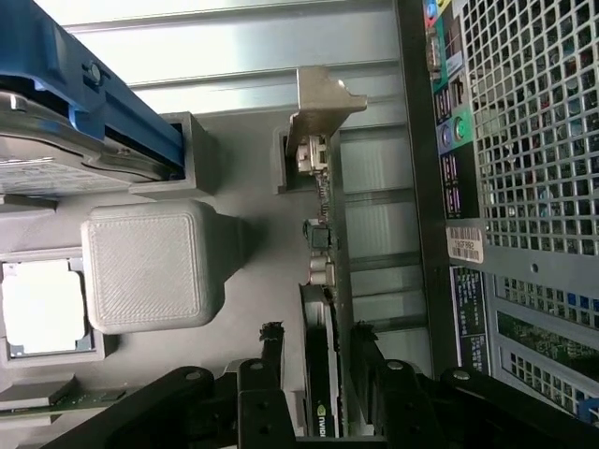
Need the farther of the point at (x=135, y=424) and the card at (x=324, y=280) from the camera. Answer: card at (x=324, y=280)
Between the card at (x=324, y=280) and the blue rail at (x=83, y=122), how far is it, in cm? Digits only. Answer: 10.0
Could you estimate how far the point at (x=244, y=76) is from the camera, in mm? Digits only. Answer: 222
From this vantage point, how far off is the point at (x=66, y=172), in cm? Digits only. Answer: 13.6
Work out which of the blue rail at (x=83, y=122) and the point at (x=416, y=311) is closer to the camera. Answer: blue rail at (x=83, y=122)
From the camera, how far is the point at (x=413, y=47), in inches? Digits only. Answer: 8.1
